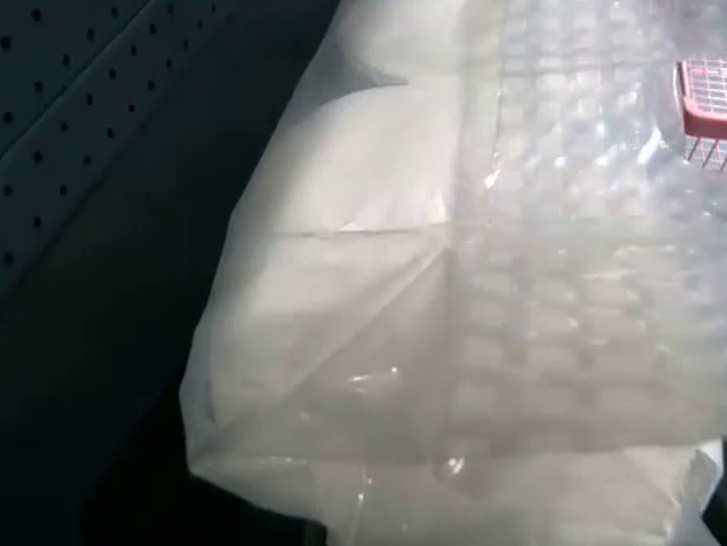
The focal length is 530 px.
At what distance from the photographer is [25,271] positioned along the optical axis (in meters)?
0.31

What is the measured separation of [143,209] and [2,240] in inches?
2.83

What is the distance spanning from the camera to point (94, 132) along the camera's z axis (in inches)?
13.30

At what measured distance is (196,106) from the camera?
14.70 inches

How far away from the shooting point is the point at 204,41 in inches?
16.32

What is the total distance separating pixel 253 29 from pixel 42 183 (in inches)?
7.53

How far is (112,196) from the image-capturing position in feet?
1.10

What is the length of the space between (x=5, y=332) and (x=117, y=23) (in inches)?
7.84

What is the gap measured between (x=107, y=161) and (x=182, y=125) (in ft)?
0.17

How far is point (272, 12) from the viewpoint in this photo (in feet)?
1.36

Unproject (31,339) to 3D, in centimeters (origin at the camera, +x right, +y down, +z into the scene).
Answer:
(-17.1, 3.4, 28.2)

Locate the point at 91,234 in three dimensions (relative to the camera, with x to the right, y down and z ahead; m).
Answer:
(-0.160, -0.023, 0.323)

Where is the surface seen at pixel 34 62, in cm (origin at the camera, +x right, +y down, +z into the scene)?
(-17.6, -11.3, 29.6)

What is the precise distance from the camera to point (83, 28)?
32.1 centimetres

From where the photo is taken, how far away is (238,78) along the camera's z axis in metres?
0.38

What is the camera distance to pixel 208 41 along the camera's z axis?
41.3 centimetres
